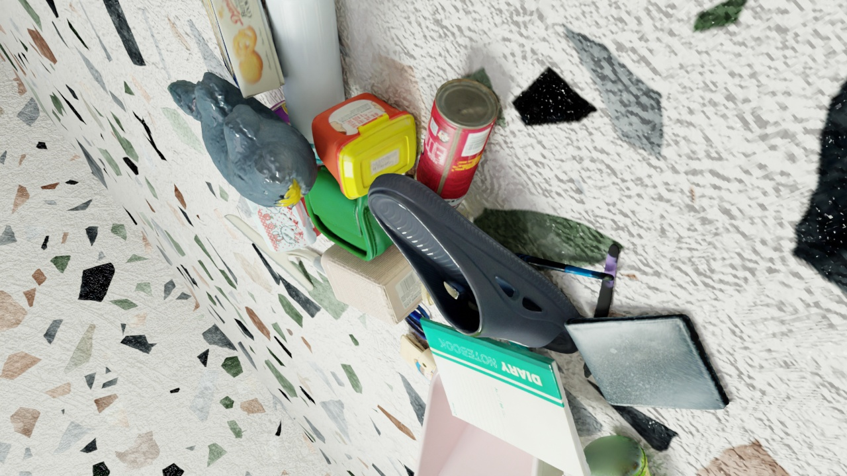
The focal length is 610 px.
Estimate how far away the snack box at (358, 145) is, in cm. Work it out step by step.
Opposite edges: (323, 164), (413, 116)
Physical size across the view: about 10.4 cm
Apparent size = sqrt((413 - 323)^2 + (164 - 116)^2) = 102 px
Distance = focal length * physical size / apparent size = 610 * 10.4 / 102 = 62.2 cm
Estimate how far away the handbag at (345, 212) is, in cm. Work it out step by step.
Opposite edges: (310, 190), (392, 244)
Physical size across the view: about 12.1 cm
Apparent size = sqrt((392 - 310)^2 + (244 - 190)^2) = 98 px
Distance = focal length * physical size / apparent size = 610 * 12.1 / 98 = 75.3 cm
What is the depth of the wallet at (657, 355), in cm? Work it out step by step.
Opposite edges: (566, 324), (728, 402)
Physical size across the view: about 15.9 cm
Apparent size = sqrt((728 - 566)^2 + (402 - 324)^2) = 180 px
Distance = focal length * physical size / apparent size = 610 * 15.9 / 180 = 53.9 cm
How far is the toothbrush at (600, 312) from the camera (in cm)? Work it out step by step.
Opposite edges: (616, 242), (588, 377)
Physical size across the view: about 12.8 cm
Apparent size = sqrt((616 - 588)^2 + (377 - 242)^2) = 138 px
Distance = focal length * physical size / apparent size = 610 * 12.8 / 138 = 56.6 cm
